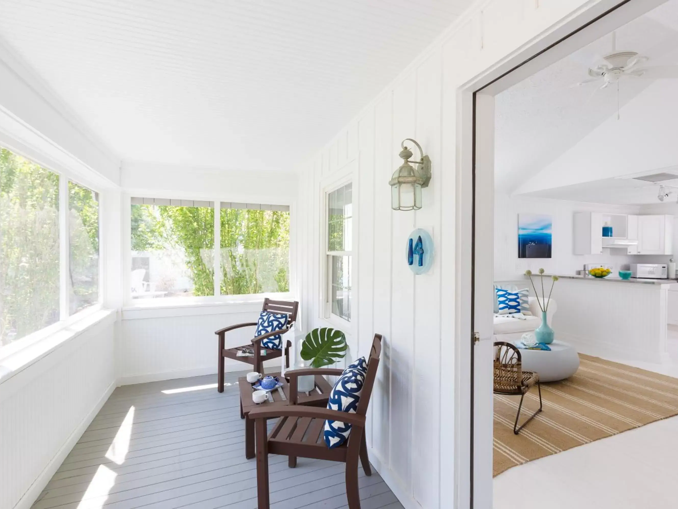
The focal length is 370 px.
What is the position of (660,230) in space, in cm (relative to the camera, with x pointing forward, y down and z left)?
(690, -45, -612)

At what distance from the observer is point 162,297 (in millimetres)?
4525

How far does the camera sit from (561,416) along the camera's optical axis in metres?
3.09

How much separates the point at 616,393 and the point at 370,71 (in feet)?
12.4

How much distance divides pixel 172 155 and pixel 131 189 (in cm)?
72

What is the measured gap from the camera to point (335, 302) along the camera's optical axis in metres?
3.72

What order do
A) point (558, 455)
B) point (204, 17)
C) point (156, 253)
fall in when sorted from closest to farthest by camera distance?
1. point (204, 17)
2. point (558, 455)
3. point (156, 253)

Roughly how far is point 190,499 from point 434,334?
1764mm

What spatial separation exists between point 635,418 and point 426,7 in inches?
139

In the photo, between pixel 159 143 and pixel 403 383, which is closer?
pixel 403 383

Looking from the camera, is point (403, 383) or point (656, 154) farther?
point (656, 154)

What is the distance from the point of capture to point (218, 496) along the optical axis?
7.46 ft

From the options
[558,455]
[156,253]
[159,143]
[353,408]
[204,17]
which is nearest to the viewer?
[204,17]

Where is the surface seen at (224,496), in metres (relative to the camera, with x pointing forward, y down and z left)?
(2.27, 1.46, 0.69)

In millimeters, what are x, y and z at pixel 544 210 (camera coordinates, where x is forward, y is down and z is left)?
(5898, -716, -3321)

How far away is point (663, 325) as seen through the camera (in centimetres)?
446

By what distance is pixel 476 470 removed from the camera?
5.79ft

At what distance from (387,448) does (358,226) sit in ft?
5.07

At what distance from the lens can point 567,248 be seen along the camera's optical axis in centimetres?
617

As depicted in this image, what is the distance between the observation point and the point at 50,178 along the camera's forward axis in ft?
9.29

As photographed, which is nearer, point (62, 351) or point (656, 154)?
point (62, 351)

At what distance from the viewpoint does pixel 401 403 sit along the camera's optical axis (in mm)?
2244

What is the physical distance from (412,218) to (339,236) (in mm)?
1447
